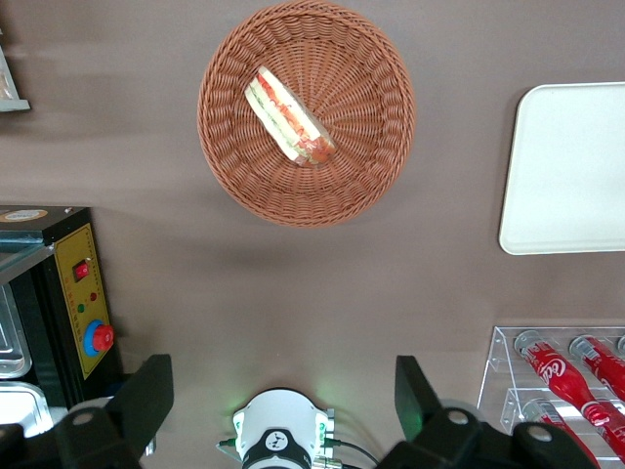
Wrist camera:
distance camera to the tray at pixel [572, 166]: 58.7 cm.
relative depth the basket at pixel [361, 166] wrt the sandwich at pixel [288, 117]: 11.1 cm.
point [317, 290] camera depth: 66.4 cm.
point [506, 157] camera depth: 58.5 cm.
more distant of point [197, 344] / point [89, 133]: Point [197, 344].
distance between the sandwich at pixel [288, 117] and the tray at pixel [572, 166]: 45.4 cm.
depth to point [440, 106]: 55.8 cm.
closest to lens, point [604, 326] or point [568, 21]: Point [568, 21].
